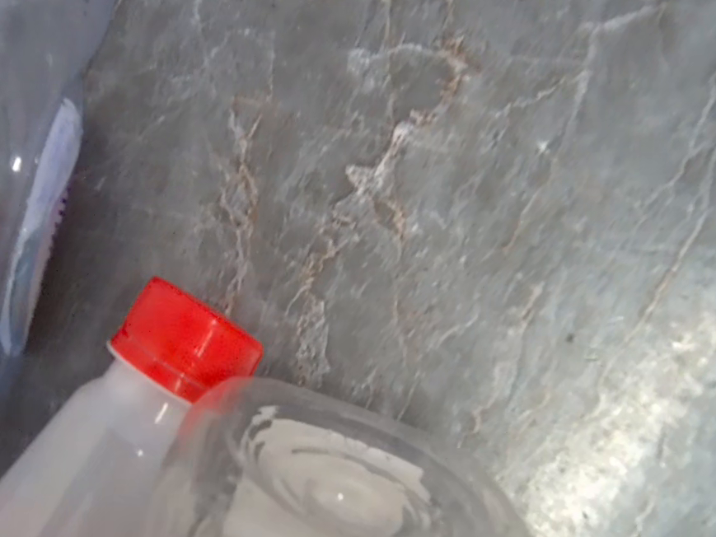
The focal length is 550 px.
The spot at pixel (x=683, y=308) is farther from the camera than the spot at pixel (x=61, y=428) by 3.3 centimetres.
From where the picture was taken, the spot at pixel (x=437, y=207) is about 13.8 centimetres away.
The Euclidean distance from the spot at pixel (x=61, y=428) to the spot at pixel (x=140, y=341) measures 2.3 centimetres.
The spot at pixel (x=236, y=111) and the spot at pixel (x=134, y=322) differ in depth, and the closer of them is the spot at pixel (x=134, y=322).
Looking through the camera, the spot at pixel (x=143, y=523) is about 10.1 centimetres away.
